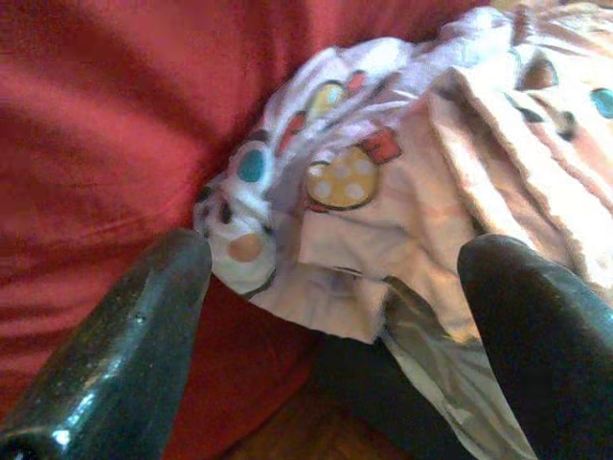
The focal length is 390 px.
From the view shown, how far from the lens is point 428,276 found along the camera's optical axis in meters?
0.216

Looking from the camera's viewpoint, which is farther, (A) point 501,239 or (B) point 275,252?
(B) point 275,252

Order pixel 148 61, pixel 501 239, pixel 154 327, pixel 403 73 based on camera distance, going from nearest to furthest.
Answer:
pixel 154 327 < pixel 501 239 < pixel 148 61 < pixel 403 73

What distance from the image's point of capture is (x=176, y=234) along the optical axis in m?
0.092

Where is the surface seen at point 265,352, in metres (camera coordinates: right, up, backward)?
(-0.040, -0.130, -0.397)

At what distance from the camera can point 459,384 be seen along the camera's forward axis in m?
0.271

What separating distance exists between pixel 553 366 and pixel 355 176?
0.181m

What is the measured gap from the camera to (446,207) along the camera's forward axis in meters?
0.211

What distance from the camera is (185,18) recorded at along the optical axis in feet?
0.544

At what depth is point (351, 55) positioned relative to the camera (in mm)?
299

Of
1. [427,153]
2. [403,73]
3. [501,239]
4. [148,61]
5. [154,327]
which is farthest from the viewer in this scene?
[403,73]

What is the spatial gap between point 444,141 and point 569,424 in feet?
0.575

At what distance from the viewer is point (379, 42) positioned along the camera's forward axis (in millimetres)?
318

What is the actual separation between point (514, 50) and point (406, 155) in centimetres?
18.6

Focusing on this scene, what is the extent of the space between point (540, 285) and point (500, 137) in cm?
16.0

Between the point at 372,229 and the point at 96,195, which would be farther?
the point at 372,229

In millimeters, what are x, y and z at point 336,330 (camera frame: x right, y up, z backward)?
(23, -76, -282)

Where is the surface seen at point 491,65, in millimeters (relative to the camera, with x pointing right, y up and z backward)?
(148, 126, -301)

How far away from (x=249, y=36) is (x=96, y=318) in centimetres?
18.5

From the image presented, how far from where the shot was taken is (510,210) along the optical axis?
210 millimetres

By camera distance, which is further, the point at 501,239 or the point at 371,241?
the point at 371,241

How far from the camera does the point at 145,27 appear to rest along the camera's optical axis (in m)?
0.153
